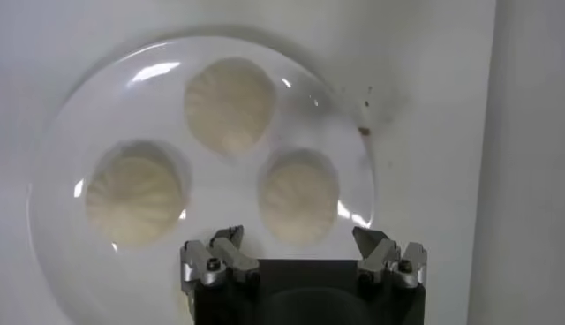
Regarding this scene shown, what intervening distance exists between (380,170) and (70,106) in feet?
1.02

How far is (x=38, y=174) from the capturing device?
0.839ft

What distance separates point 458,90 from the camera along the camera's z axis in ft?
1.13

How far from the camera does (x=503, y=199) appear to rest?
1.108ft

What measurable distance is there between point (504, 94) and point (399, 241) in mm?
212

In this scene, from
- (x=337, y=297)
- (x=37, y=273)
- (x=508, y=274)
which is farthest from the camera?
(x=508, y=274)

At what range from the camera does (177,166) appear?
0.954 feet

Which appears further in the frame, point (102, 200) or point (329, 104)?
point (329, 104)

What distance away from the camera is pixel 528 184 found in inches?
12.26

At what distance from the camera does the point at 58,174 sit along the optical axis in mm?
261

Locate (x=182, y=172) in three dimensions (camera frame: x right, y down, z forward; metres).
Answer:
(-0.103, 0.007, 0.292)

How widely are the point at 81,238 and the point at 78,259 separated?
0.02 meters

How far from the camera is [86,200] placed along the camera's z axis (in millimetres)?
247

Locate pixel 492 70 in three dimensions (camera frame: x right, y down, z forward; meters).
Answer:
(0.249, -0.115, 0.350)

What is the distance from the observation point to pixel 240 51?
0.914ft

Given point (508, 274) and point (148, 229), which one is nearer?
point (148, 229)

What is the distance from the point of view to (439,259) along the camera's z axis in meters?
0.35

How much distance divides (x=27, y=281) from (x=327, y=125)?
0.33 metres

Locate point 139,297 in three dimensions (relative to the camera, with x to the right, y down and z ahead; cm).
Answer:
(-14.8, 13.2, 29.3)

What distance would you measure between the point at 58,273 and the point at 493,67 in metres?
0.52

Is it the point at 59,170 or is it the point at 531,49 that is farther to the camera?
the point at 531,49

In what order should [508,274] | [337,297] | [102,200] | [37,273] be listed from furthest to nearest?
[508,274] > [37,273] > [102,200] > [337,297]

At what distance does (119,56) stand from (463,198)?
408 millimetres
